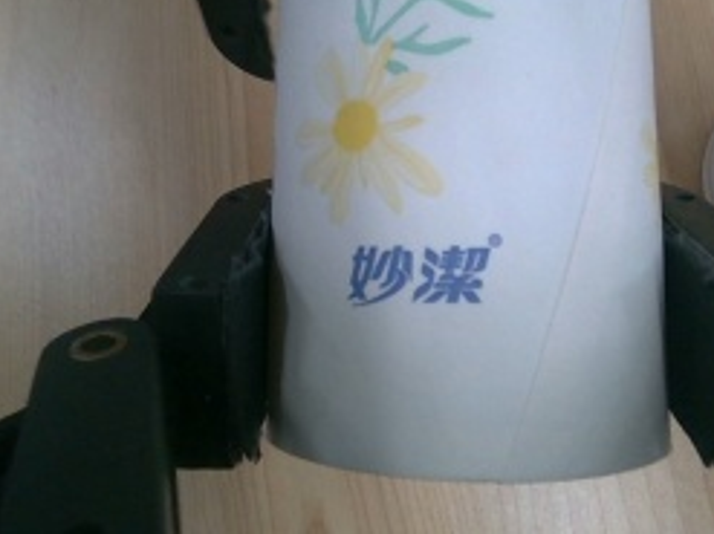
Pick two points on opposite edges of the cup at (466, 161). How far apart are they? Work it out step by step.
Actual size: about 4.9 cm
Endpoints: (276, 161), (654, 161)
Size in pixels = 654 - 276 = 378 px
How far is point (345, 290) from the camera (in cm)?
7.5
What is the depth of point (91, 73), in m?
0.208
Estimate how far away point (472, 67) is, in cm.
7.2
